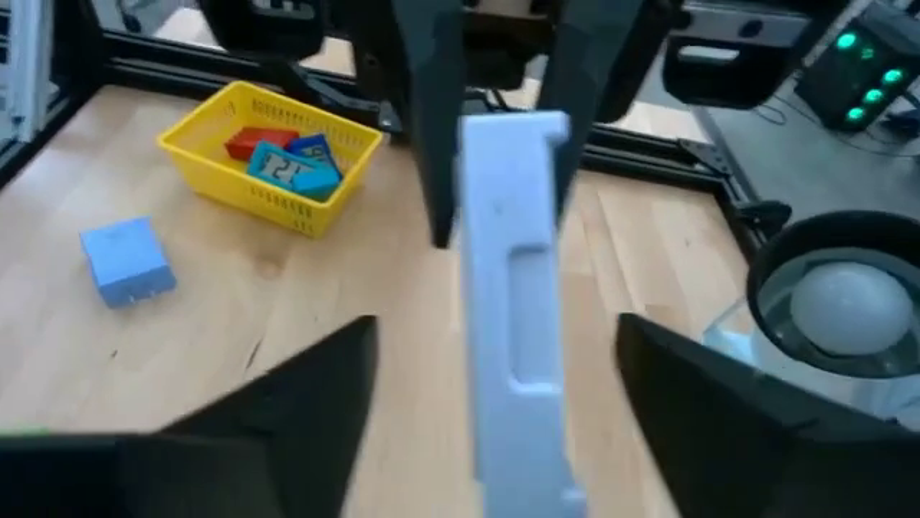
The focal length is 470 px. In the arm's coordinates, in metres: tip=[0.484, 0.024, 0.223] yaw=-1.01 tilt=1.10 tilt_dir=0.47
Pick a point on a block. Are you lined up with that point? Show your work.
Block: pixel (512, 259)
Going straight down, the gripper lands at: (503, 336)
Error right in the image ≈ -0.009 m
Error up in the image ≈ -0.010 m (measured parallel to the ground, though from here the point appears above the landing spot)
Image right, in the arm's axes = (cos(yaw), sin(yaw)) = (cos(-1.01), sin(-1.01)) = (0.532, -0.847)
Image up, in the arm's axes = (-sin(yaw), cos(yaw)) = (0.847, 0.532)
Move = error right * image right + error up * image up = -0.009 * (0.532, -0.847) + (-0.010) * (0.847, 0.532) = (-0.013, 0.002) m
Goal = tip + move = (0.484, 0.024) + (-0.013, 0.002) = (0.471, 0.026) m
Distance to move = sqrt((-0.013)^2 + 0.002^2) = 0.013 m
Lined up (within 0.02 m)? 0.013 < 0.02, so yes
